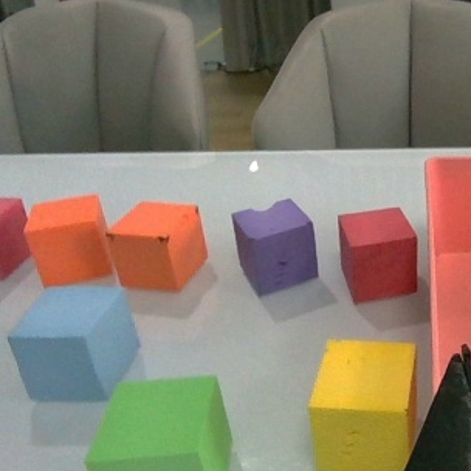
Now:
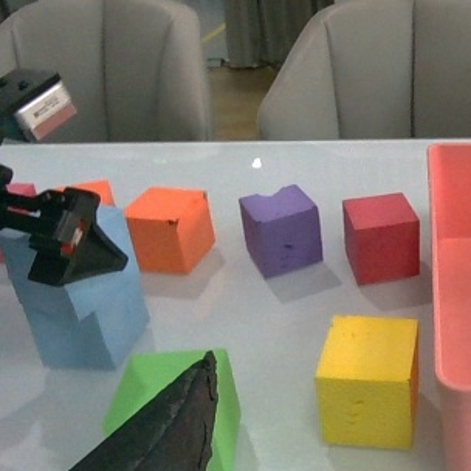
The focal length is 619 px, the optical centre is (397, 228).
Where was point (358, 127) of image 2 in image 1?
[355, 136]
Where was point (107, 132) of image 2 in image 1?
[99, 141]
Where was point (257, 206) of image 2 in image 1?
[251, 222]
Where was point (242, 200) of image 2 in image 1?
[235, 215]
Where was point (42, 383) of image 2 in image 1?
[28, 413]
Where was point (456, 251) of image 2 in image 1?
[454, 267]
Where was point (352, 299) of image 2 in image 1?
[348, 318]
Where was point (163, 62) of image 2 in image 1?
[157, 70]
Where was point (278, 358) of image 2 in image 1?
[271, 381]
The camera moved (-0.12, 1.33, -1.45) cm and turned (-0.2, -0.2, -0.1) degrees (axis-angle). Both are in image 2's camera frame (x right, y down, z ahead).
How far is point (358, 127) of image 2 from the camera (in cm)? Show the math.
In image 1: (355, 136)
Lens distortion: small
With the camera's turn undone = (355, 136) rotated by (0.2, 0.2, 0.1) degrees = (357, 134)
Parallax in y = 134 - 127 = 7 px, too small to triangulate
Estimated depth ~ 107.5 cm
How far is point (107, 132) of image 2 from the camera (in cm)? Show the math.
In image 1: (99, 141)
Lens distortion: small
With the camera's turn undone = (99, 141) rotated by (0.2, 0.2, 0.1) degrees = (102, 138)
Parallax in y = 138 - 132 = 6 px, too small to triangulate
Estimated depth ~ 110.4 cm
